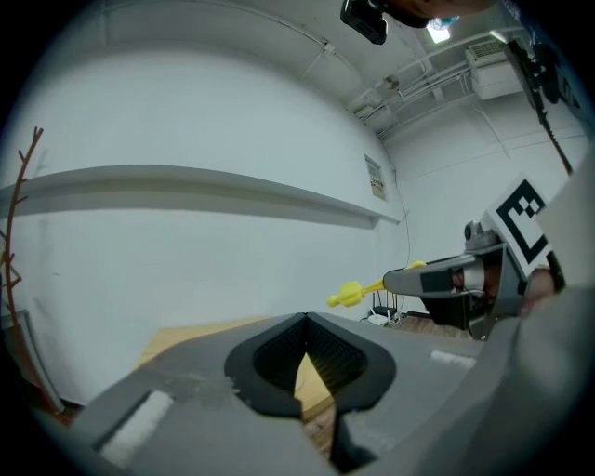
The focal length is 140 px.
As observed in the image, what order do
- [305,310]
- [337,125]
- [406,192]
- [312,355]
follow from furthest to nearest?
[406,192] > [337,125] > [305,310] > [312,355]

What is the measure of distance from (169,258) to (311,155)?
1065 mm

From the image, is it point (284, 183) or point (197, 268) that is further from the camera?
point (284, 183)

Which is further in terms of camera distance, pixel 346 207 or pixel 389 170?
pixel 389 170

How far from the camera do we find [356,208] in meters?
1.260

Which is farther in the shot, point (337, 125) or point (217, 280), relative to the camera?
point (337, 125)

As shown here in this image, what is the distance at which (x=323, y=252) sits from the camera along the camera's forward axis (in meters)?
1.073

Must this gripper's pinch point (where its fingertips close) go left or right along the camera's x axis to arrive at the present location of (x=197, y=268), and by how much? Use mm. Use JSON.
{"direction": "left", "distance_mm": 510}

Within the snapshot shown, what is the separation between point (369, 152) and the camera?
1548mm

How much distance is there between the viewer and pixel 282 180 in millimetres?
747

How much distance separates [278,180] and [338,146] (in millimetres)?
834

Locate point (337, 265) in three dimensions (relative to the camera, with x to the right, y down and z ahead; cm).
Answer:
(31.0, 21.5, 114.2)

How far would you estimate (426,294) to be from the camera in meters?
0.108

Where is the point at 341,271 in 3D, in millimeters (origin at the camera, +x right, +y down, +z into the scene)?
(361, 278, 1171)

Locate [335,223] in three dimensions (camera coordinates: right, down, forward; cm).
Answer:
(30.5, -14.0, 118.7)

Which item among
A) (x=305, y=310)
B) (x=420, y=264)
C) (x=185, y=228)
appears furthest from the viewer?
(x=305, y=310)

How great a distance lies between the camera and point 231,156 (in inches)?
23.63

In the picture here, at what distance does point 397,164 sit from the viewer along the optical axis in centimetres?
179.1

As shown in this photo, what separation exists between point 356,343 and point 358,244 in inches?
55.83

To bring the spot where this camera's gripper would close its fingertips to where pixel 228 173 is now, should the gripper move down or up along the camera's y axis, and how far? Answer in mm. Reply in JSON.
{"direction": "up", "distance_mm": 369}

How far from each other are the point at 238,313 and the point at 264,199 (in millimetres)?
684

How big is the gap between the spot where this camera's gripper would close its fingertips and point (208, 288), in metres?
0.710

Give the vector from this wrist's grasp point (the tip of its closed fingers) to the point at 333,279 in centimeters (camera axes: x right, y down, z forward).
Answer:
(26.4, 26.9, 99.2)

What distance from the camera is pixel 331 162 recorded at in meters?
1.033

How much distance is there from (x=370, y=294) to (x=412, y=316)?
3.301ft

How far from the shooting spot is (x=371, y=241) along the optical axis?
1.524 m

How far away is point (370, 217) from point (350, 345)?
1747mm
